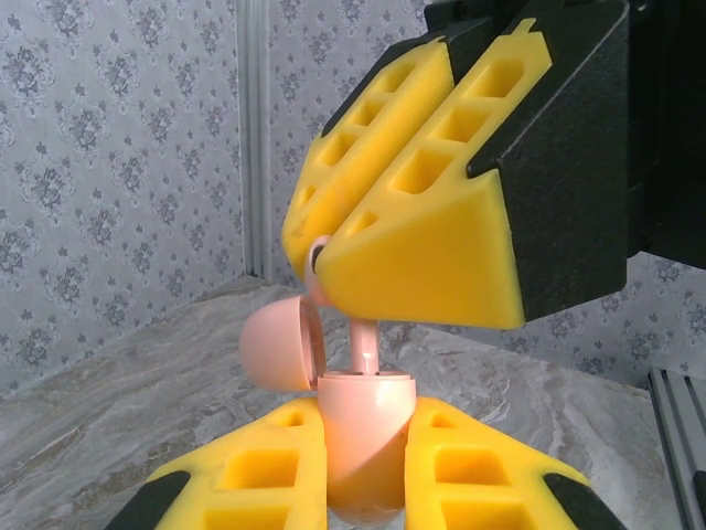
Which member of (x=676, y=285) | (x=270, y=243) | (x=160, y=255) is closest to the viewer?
(x=676, y=285)

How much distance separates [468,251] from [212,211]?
0.770 m

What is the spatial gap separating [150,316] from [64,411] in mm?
228

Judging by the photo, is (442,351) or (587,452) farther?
(442,351)

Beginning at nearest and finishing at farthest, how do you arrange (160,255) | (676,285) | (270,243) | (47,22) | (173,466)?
(173,466) < (47,22) < (676,285) < (160,255) < (270,243)

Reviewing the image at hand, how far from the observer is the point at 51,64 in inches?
19.59

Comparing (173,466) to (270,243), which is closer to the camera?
(173,466)

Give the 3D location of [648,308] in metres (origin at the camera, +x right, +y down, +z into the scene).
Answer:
(0.427, 0.063, 0.632)

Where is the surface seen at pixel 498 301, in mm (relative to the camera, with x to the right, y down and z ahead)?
(26, 7, 82)

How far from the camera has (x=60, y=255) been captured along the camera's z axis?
0.551 meters

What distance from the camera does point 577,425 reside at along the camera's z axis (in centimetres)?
52.7

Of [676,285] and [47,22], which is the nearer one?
[47,22]

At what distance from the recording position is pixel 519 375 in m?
0.614

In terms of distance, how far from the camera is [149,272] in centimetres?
68.6

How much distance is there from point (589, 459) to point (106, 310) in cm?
66.2

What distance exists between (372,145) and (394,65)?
0.028 metres

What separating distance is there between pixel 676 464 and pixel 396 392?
563mm

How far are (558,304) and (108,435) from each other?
52.0 centimetres

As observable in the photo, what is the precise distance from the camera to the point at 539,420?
0.531 metres

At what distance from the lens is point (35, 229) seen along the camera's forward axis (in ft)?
1.701

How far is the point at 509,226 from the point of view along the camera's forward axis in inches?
2.92

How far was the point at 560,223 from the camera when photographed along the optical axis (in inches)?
3.15

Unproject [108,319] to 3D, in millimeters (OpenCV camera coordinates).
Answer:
(-369, 80, 635)
